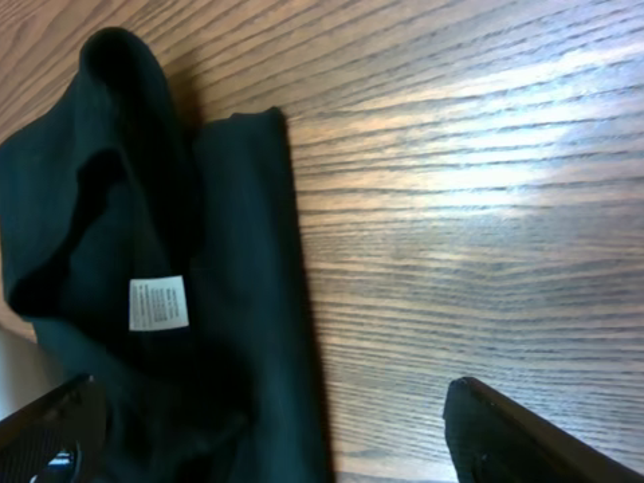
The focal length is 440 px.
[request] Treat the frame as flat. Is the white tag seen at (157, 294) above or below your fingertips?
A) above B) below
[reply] A) above
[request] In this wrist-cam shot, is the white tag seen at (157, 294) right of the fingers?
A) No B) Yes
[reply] A) No
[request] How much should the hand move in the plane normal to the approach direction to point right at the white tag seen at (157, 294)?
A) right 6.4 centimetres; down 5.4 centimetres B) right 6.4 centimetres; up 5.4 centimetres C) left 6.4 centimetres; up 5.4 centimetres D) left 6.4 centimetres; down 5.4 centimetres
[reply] D) left 6.4 centimetres; down 5.4 centimetres
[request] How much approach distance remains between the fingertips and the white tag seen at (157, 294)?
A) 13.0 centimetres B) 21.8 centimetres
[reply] A) 13.0 centimetres
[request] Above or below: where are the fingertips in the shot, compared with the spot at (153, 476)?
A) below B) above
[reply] B) above
